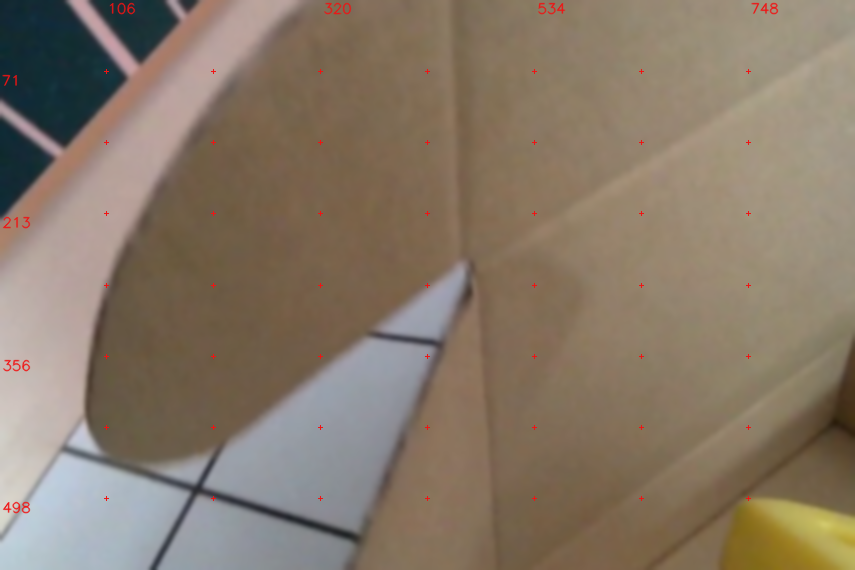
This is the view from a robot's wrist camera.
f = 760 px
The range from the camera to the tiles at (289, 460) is 35 cm.
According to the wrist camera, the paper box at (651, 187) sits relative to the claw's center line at 4 cm up.
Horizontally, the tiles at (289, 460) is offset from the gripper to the left.
